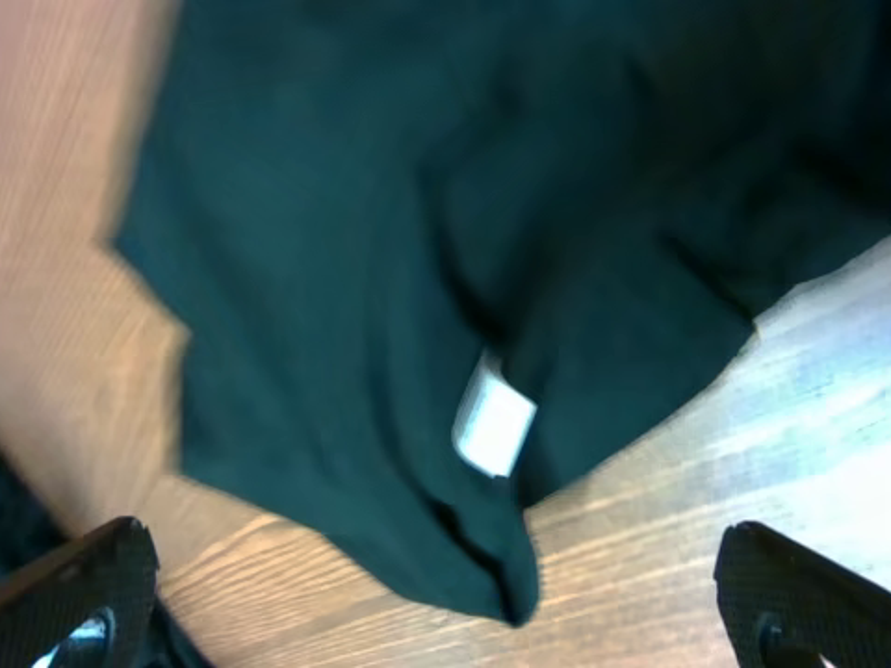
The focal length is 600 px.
Compute the x-y correction (end-effector frame, no approach) needed to point the gripper at the black fabric at (541, 179). [millimetres] Answer in JSON. Count right and up as positive. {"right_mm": 34, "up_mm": 35}
Measured only along the gripper's pointing direction, how far away from the fingertips is the black fabric at (541, 179), in millimetres? Answer in JSON. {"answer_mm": 129}
